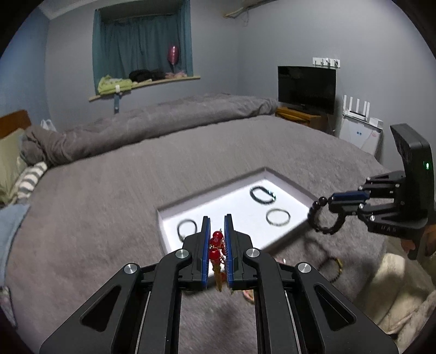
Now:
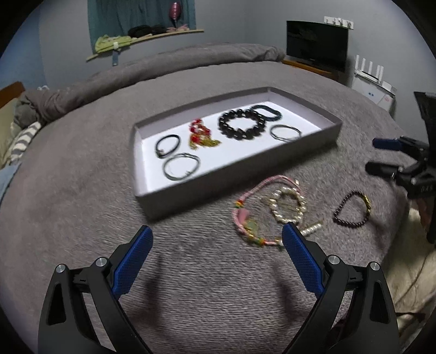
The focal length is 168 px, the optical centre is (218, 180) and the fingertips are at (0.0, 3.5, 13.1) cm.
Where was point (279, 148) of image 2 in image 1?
[272, 243]
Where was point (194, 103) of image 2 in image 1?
[204, 189]
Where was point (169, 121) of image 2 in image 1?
[185, 206]
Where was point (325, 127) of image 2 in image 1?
[310, 207]
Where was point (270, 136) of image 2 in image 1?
[266, 222]
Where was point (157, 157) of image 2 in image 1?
[180, 241]
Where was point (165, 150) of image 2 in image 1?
[186, 235]
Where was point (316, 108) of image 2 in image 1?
[304, 190]
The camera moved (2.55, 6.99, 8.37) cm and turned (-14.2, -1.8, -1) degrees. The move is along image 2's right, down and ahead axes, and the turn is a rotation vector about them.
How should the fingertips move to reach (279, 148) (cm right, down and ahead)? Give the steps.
Same point in image 1: (272, 243)
Lens distortion: too large to triangulate
Estimated depth ~ 16.1 cm
Right of the camera ~ 6.3 cm
Down from the camera ~ -3.2 cm
Offset = (right, down, depth) - fingertips = (6.3, -3.2, 16.1) - (0.0, 3.5, 13.1) = (6.3, -6.7, 3.0) cm
Would closing now pinch that exact spot? no
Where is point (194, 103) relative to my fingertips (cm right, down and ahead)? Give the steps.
Same point in image 1: (204, 189)
Lens distortion: too large to triangulate
Estimated depth ~ 28.0 cm
Right of the camera ~ -4.3 cm
Down from the camera ~ -14.0 cm
Offset = (right, down, depth) - fingertips = (-4.3, -14.0, 28.0) - (0.0, 3.5, 13.1) = (-4.3, -17.5, 14.9) cm
Would closing now pinch that exact spot? no
